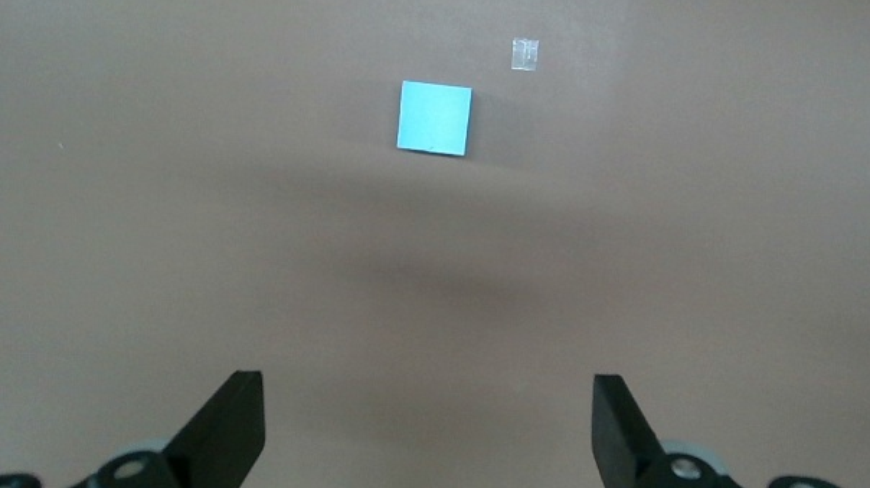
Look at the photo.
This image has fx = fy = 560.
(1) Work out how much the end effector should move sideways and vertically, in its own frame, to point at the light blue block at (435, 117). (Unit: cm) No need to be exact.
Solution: The alignment correction needed for the light blue block at (435, 117) in the tool frame is 2 centimeters left and 8 centimeters up.
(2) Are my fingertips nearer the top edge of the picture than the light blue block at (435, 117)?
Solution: No.
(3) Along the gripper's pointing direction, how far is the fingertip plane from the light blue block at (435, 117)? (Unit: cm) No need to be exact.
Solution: Measured along the approach axis, the fingertips are short of the light blue block at (435, 117) by 38 centimeters.
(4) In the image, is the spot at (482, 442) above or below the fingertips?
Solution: In the image, the spot at (482, 442) is below the fingertips.
